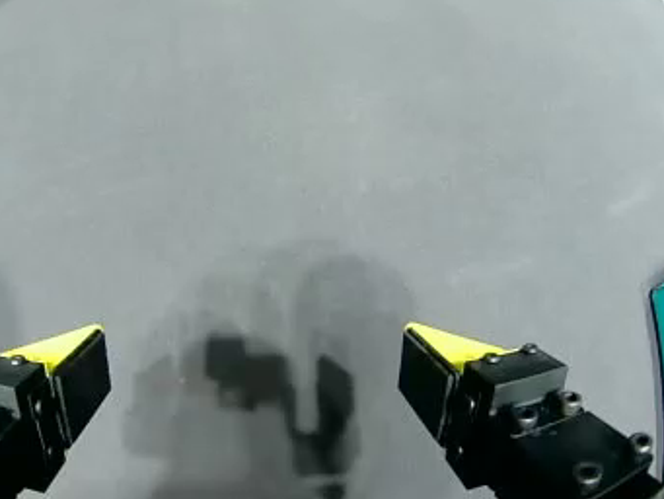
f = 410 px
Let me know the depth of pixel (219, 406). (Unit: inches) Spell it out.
Nine inches.
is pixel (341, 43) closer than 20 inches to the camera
Yes.
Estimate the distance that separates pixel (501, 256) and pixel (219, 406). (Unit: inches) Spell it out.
Eight inches.
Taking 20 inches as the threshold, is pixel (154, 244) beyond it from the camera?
No.
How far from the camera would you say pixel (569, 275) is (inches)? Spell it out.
Eleven inches.
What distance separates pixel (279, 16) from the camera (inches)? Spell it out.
Twelve inches.
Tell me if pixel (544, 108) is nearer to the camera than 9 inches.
No.
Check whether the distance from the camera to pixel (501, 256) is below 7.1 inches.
No.
